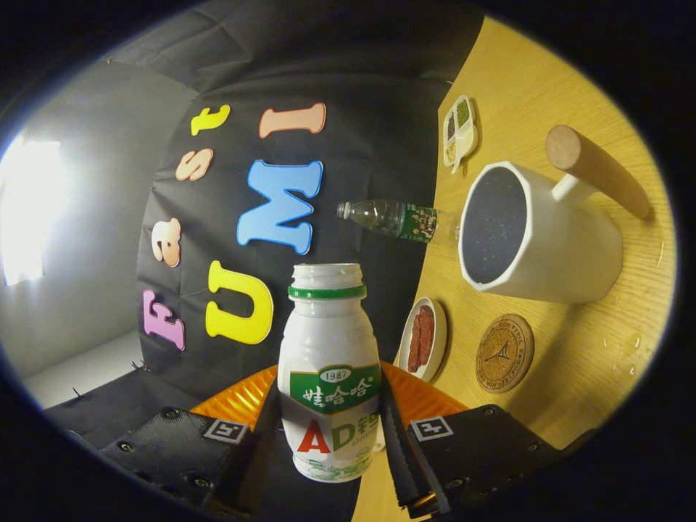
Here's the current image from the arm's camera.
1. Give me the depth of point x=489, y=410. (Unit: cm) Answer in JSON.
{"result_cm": 6.2}
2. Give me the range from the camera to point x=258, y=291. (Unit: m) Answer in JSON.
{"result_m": 0.805}
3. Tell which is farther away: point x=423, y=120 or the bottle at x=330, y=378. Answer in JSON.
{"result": "point x=423, y=120"}
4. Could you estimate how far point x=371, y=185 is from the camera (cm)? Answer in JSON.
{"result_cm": 78.0}
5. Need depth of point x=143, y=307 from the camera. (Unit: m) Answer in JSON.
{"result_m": 0.839}
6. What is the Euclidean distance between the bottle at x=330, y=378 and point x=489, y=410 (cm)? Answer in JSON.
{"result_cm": 7.1}
